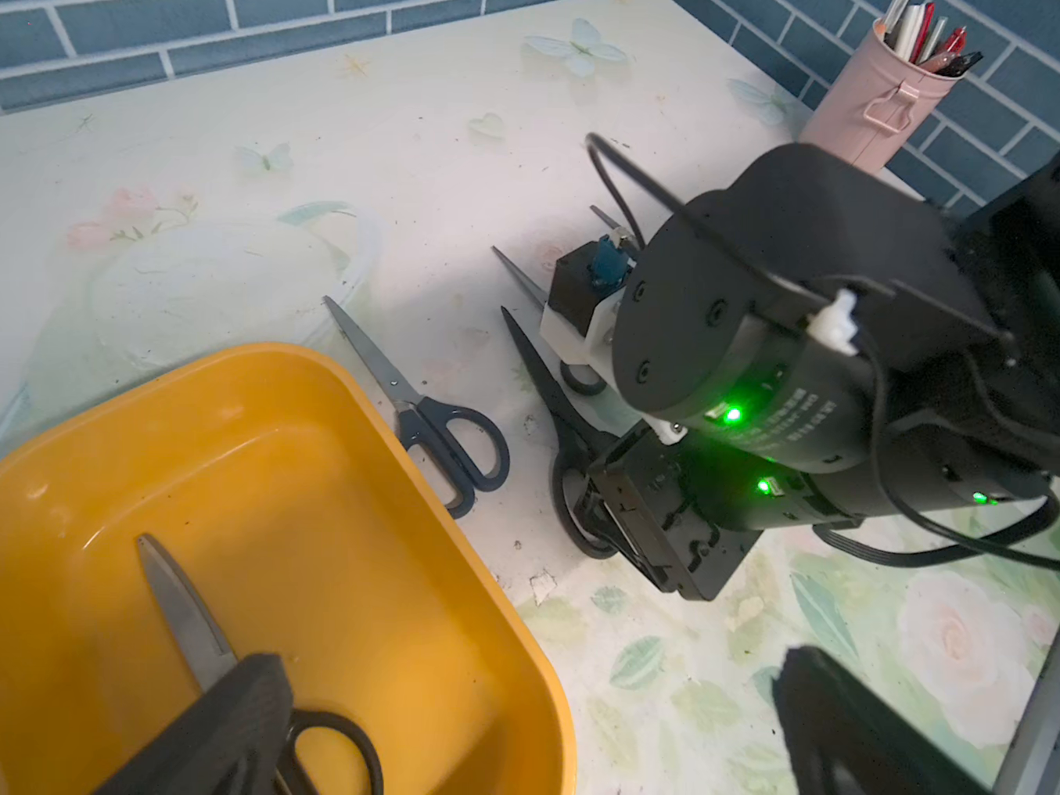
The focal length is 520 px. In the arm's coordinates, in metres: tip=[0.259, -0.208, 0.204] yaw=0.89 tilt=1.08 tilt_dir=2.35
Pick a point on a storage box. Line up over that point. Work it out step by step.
Storage box: pixel (155, 393)
Going straight down, the gripper lands at: (447, 704)
Error right in the image ≈ -0.147 m
Error up in the image ≈ 0.110 m
Image right, in the arm's axes = (cos(yaw), sin(yaw)) = (cos(0.89), sin(0.89)) = (0.629, 0.777)
Image up, in the arm's axes = (-sin(yaw), cos(yaw)) = (-0.777, 0.629)
Move = error right × image right + error up × image up = -0.147 × (0.629, 0.777) + 0.110 × (-0.777, 0.629) = (-0.178, -0.045) m
Goal = tip + move = (0.259, -0.208) + (-0.178, -0.045) = (0.081, -0.253) m
Length of the move = √((-0.178)² + (-0.045)²) = 0.184 m
Lined up to begin with (within 0.02 m)? 0.184 ≥ 0.02, so no
